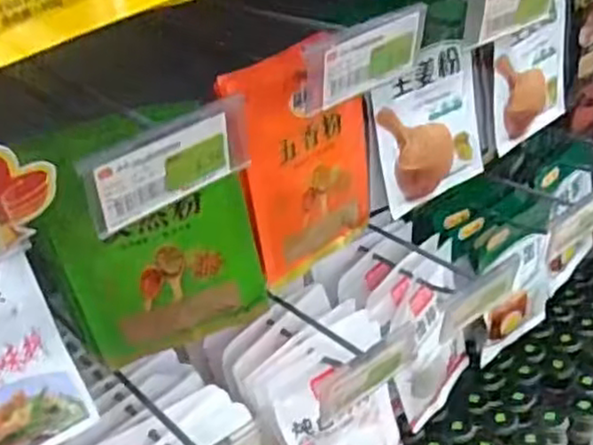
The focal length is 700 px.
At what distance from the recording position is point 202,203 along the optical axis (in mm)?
457

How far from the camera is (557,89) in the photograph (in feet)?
2.40

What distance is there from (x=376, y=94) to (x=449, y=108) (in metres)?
0.09

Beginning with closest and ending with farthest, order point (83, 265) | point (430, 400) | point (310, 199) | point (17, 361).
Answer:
1. point (17, 361)
2. point (83, 265)
3. point (310, 199)
4. point (430, 400)

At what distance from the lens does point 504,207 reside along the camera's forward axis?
0.78 metres

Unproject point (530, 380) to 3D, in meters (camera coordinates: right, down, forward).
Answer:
(0.290, 0.196, 0.868)

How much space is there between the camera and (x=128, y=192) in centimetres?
36.7

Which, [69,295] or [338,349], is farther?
[338,349]

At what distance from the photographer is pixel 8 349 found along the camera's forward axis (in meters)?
0.40

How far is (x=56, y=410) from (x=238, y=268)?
0.15 m

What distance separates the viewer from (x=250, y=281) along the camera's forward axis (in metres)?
0.50

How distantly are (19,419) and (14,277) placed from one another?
0.08 metres

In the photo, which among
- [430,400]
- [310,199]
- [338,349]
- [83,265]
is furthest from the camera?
[430,400]

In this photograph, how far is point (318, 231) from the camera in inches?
22.00

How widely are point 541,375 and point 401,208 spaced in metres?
0.38

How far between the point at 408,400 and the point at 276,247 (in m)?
0.28

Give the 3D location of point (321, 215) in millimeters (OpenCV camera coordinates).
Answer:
(19, -5, 549)

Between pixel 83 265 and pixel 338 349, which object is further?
pixel 338 349

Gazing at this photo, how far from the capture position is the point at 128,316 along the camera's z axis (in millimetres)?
480

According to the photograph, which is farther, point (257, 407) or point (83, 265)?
point (257, 407)

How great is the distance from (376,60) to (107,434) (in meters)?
0.36

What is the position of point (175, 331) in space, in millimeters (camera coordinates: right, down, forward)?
(-84, 76, 492)

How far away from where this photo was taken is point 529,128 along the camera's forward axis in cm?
71.9
